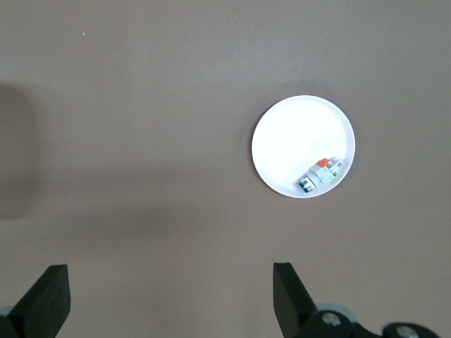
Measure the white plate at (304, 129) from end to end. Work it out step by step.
True size ≈ 18.4 cm
Endpoints: (303, 95), (303, 197)
Size in pixels = 197 - 95 = 102 px
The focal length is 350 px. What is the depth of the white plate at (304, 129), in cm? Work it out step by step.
Distance = focal length × true size / size in pixels = 350 × 18.4 / 102 = 63.1 cm
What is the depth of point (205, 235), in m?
0.66
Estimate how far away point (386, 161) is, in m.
0.64
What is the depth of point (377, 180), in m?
0.64
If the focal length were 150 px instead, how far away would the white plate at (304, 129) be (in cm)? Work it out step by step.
Distance = focal length × true size / size in pixels = 150 × 18.4 / 102 = 27.1 cm
